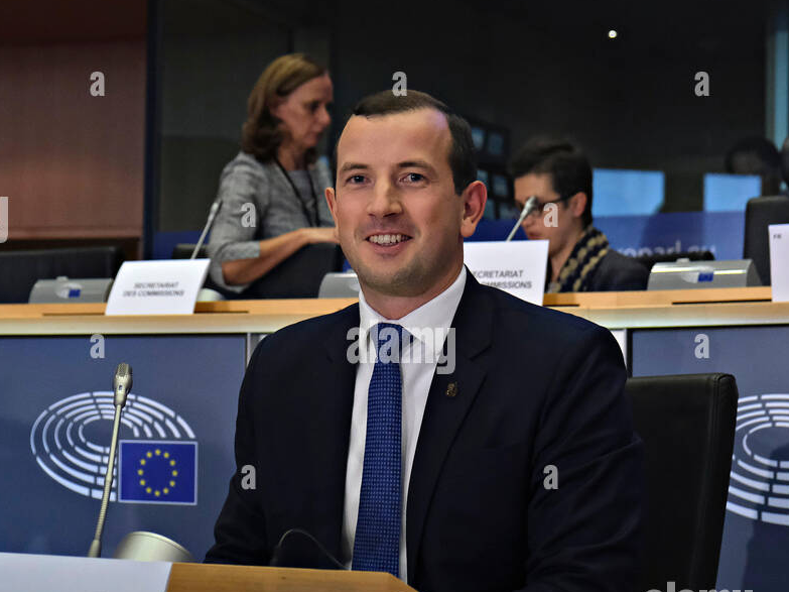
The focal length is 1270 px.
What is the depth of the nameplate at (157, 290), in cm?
323.4
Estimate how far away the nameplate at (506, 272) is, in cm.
291.6
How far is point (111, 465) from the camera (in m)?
1.481
